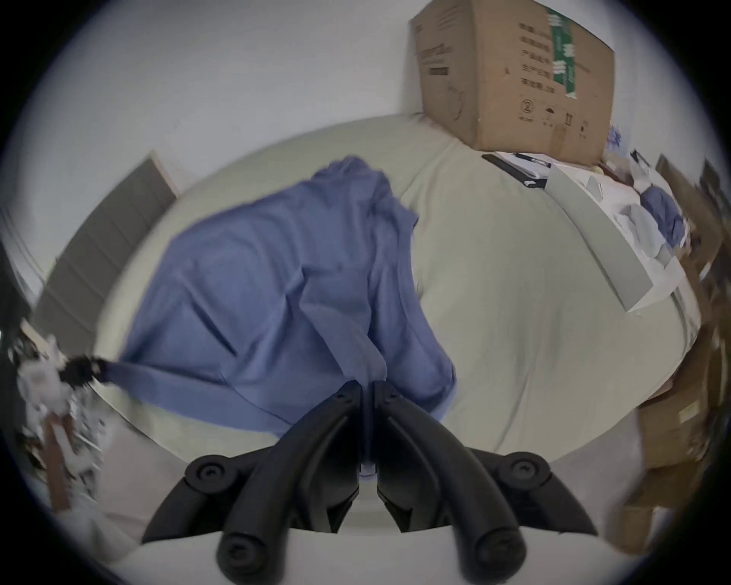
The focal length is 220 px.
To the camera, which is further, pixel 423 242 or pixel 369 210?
pixel 369 210

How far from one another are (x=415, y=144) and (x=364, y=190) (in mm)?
298

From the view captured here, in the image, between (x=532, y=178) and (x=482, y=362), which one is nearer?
(x=482, y=362)

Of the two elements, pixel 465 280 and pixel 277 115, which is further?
pixel 277 115

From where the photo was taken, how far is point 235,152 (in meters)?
0.872

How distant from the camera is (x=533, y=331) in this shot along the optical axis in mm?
173

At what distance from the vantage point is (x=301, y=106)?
74.0cm

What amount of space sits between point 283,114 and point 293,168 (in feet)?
1.987

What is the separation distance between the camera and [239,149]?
86.4 cm

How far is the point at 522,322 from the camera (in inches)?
7.10

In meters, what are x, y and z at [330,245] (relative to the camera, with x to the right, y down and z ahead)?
(-0.044, -0.060, 0.269)

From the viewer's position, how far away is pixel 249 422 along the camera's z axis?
0.528 feet

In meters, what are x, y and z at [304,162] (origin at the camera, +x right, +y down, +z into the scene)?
(-0.174, -0.372, 0.529)

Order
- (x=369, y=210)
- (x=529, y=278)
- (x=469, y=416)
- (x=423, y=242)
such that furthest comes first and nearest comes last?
(x=369, y=210), (x=423, y=242), (x=529, y=278), (x=469, y=416)

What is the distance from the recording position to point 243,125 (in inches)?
29.92

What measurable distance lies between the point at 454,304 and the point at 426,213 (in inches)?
5.93

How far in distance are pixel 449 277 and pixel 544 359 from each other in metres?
0.134

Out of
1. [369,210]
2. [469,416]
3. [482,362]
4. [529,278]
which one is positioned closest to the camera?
[469,416]

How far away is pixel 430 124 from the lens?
1.974ft

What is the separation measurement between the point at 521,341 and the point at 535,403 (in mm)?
61

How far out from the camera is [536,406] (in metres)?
0.134

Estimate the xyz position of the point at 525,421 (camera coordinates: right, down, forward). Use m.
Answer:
(0.137, 0.110, 0.131)

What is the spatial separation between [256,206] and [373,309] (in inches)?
12.80
